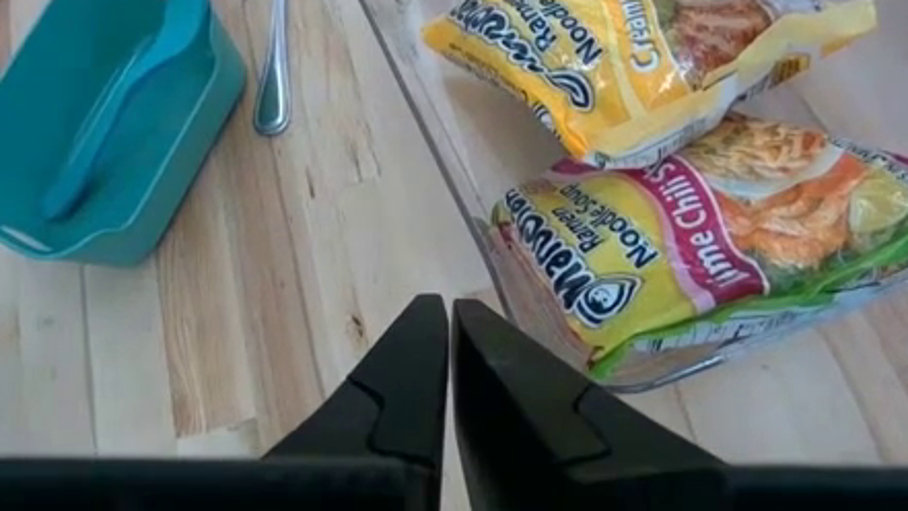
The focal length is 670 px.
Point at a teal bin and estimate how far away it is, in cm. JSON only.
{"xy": [101, 23], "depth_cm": 37.8}
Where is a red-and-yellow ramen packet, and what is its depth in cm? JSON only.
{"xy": [701, 250], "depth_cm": 20.0}
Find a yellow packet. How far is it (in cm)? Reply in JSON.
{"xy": [641, 33], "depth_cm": 23.8}
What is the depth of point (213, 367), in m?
0.33
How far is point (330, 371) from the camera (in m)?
0.31
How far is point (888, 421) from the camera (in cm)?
25.1
